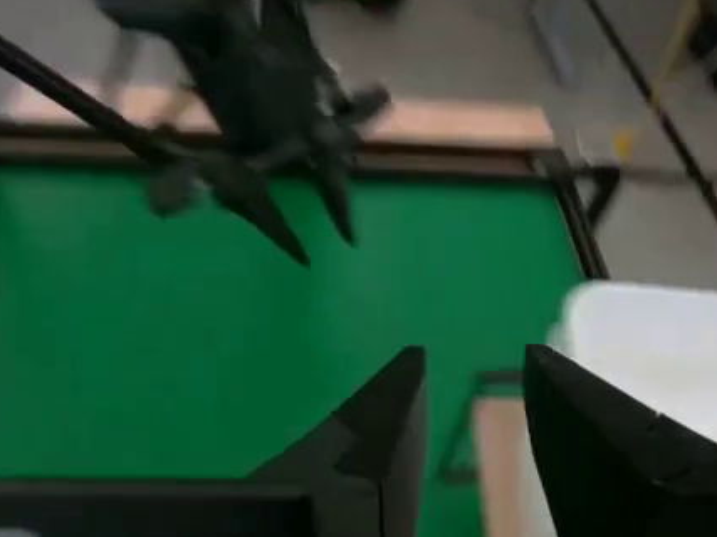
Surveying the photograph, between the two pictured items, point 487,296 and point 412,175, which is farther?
point 412,175

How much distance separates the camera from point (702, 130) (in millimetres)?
2276

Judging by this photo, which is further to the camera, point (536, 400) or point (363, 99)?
point (363, 99)

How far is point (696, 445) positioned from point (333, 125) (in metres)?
0.36

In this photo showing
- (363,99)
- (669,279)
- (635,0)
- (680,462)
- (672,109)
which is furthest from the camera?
(635,0)

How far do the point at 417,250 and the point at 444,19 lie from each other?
2560 mm

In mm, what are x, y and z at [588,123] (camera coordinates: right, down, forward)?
(1009, -638, 2281)

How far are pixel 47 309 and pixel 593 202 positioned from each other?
635 mm

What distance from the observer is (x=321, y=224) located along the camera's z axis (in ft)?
2.10

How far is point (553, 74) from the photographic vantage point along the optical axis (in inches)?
99.01

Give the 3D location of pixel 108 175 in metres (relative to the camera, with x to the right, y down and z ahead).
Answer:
(-0.293, -0.110, 0.678)

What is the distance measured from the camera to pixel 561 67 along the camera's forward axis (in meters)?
2.51

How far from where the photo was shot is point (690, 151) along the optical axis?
7.112 ft

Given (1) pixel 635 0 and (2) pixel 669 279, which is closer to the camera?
(2) pixel 669 279

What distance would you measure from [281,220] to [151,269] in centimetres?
25.4

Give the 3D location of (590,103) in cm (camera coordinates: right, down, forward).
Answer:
(105.9, -75.7, 237.4)

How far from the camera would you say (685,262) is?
179.1 cm

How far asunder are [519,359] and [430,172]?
27.4cm

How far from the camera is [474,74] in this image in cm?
248.4

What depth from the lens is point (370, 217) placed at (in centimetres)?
65.1

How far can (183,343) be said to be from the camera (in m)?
0.54

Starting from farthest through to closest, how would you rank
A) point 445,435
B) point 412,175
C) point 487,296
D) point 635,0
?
point 635,0 > point 412,175 > point 487,296 > point 445,435

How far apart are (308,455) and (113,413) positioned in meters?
0.48
